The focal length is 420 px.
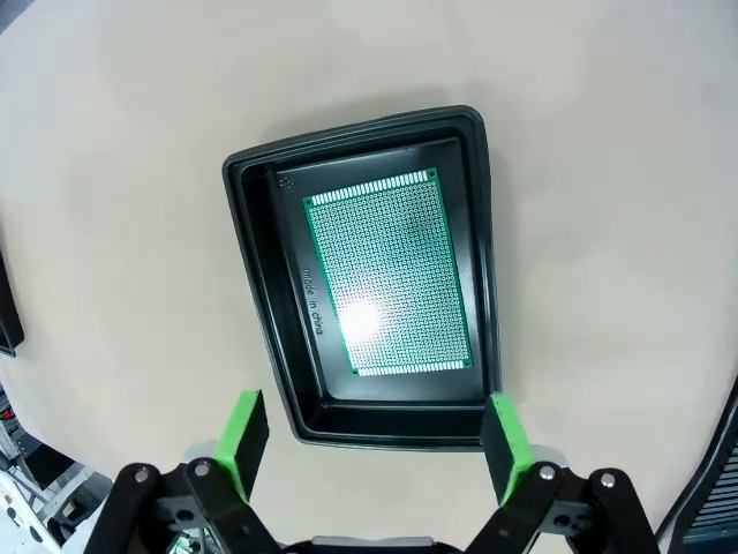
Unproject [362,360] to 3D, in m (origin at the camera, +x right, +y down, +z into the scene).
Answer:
(-0.004, 0.048, 0.267)

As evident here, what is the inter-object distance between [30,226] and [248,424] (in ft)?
1.315

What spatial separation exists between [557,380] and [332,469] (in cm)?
18.8

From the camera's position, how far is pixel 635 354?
0.217 metres

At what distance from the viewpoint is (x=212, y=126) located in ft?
0.788

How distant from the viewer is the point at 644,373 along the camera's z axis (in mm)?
219

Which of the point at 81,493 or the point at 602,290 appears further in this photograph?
the point at 81,493

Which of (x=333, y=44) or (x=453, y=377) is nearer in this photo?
(x=333, y=44)

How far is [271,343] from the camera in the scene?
9.57 inches

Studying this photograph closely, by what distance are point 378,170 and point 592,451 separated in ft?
0.783

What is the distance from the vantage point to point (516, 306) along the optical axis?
22.9 cm

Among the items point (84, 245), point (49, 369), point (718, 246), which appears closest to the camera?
point (718, 246)

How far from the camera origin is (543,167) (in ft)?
0.655

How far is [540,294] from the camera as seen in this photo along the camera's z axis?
22.3 centimetres

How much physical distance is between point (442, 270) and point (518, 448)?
14.1 centimetres

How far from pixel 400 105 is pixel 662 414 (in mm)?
263

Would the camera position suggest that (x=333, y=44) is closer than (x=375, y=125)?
No

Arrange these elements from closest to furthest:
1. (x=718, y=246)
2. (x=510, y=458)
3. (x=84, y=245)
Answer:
(x=510, y=458) < (x=718, y=246) < (x=84, y=245)

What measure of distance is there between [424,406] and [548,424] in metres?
0.086

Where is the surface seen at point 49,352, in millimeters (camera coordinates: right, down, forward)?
(-390, 79, 389)

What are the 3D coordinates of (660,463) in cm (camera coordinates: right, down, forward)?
(21.9, 13.2, 23.4)

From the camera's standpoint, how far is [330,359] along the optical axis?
27.4 cm

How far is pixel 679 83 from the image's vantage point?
15.9 cm
